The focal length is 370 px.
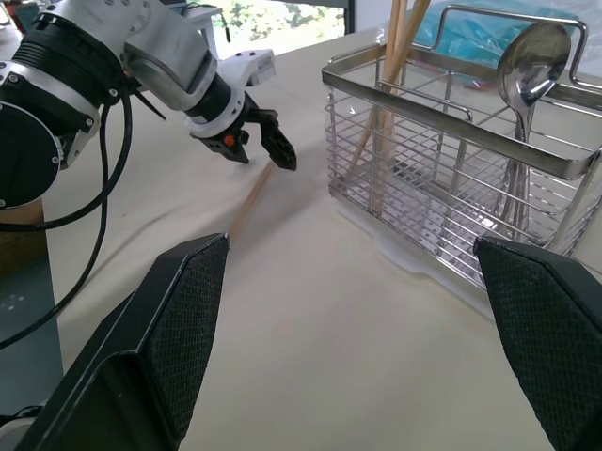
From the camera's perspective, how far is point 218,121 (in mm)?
348

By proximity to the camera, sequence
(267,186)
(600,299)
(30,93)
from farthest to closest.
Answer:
(267,186) → (30,93) → (600,299)

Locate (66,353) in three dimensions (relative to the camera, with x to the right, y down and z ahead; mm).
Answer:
(-178, 100, 285)

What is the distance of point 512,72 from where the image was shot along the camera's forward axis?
229mm

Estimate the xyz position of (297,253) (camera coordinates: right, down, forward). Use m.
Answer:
(0.001, 0.026, 0.341)

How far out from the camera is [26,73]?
0.224 m

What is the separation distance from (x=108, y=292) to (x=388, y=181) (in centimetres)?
26.1

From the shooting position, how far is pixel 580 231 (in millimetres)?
261

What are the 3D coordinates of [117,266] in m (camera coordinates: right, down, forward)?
(-0.169, 0.040, 0.348)

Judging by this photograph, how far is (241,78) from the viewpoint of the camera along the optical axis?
0.353 m

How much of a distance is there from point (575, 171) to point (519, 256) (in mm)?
139

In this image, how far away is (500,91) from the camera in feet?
0.774

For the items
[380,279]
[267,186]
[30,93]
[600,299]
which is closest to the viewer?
[600,299]

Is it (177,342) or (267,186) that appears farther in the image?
(267,186)

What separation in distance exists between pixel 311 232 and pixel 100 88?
21.0 cm

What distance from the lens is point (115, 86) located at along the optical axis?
0.263 metres

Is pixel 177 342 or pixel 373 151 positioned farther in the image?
pixel 373 151

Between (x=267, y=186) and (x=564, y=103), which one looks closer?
(x=564, y=103)

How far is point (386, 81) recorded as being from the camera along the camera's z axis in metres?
0.323

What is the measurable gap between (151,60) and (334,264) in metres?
0.218

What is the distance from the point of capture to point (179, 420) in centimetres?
6.7

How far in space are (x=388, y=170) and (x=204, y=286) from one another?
0.250m

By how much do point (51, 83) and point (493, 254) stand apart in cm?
26.3
